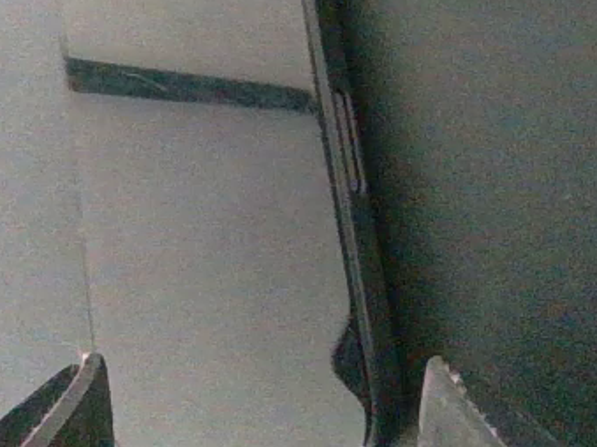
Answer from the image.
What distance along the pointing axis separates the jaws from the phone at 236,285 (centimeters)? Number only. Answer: 3.6
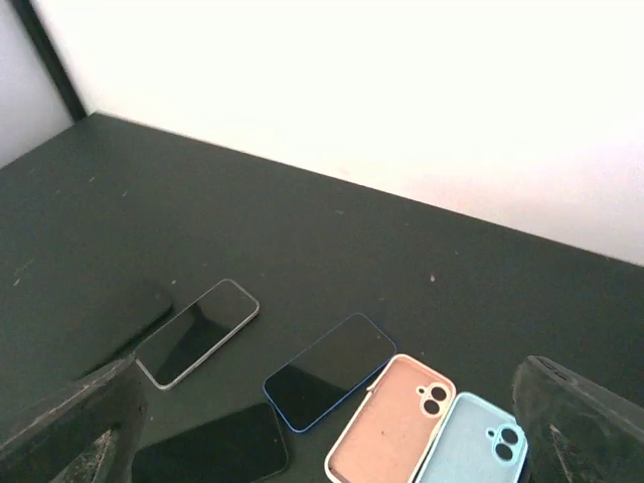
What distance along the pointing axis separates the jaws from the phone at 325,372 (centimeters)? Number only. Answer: 25.8
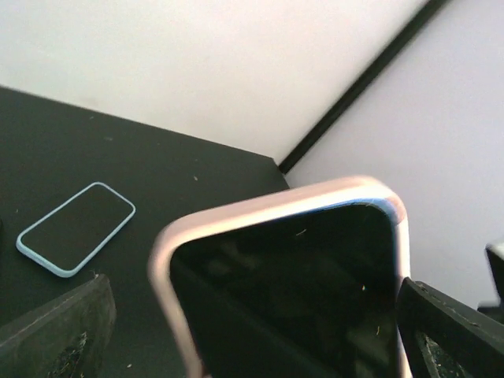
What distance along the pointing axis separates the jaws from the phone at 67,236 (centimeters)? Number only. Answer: 24.4
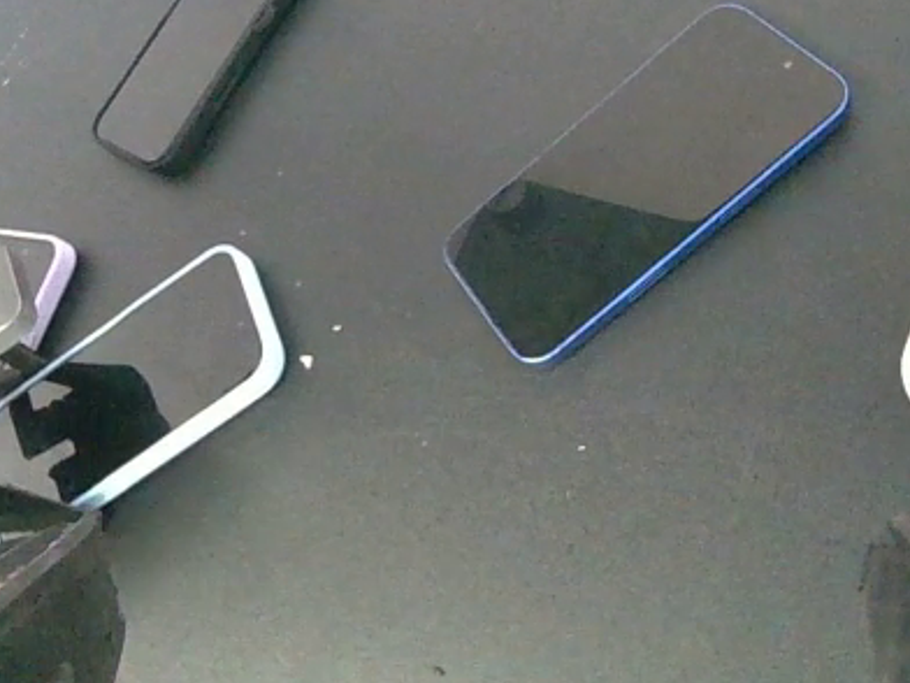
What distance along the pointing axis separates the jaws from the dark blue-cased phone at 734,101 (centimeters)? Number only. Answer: 24.7
